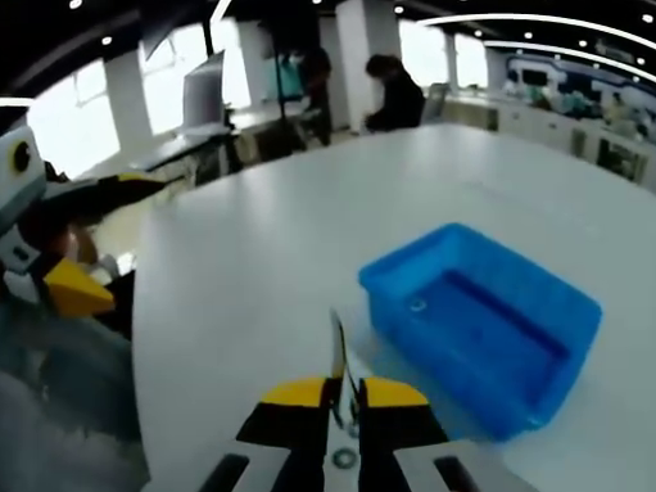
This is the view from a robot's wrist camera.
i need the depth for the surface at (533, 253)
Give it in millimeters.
267 millimeters, roughly.
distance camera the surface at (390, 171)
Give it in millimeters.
The surface at (390, 171) sits about 550 millimeters away.
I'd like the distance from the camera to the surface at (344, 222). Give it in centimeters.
It's roughly 38.6 centimeters from the lens.
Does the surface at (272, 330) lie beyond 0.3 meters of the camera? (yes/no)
No
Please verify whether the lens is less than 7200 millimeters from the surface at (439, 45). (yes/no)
Yes
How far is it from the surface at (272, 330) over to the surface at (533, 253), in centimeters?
Straight line: 31.4 centimeters.
